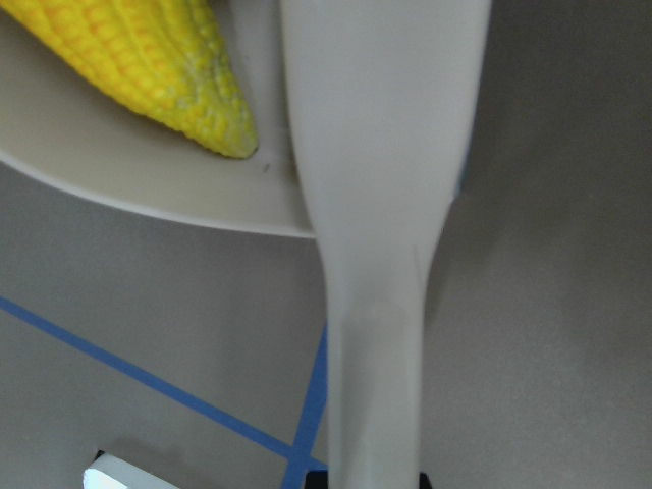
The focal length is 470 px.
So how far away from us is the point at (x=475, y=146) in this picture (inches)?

About 6.1 inches.

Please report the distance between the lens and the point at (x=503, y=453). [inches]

About 7.8 inches.

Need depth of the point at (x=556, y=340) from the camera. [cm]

About 16.9 centimeters.

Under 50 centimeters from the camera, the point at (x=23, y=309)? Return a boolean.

True

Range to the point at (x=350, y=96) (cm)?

About 13.1 centimeters.

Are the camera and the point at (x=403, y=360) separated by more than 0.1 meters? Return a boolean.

True

